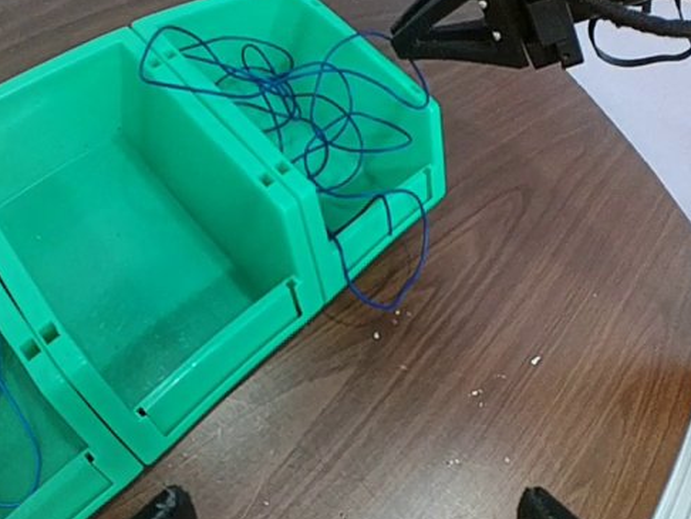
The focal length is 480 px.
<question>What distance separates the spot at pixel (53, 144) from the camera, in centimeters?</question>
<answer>23.0 cm</answer>
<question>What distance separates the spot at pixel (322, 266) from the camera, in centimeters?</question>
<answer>23.4 cm</answer>
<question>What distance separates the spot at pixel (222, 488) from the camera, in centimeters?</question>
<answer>21.7 cm</answer>
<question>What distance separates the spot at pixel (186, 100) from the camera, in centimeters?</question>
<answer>21.1 cm</answer>
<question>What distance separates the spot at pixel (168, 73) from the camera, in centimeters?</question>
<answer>21.5 cm</answer>
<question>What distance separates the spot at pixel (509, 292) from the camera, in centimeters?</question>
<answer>33.5 cm</answer>
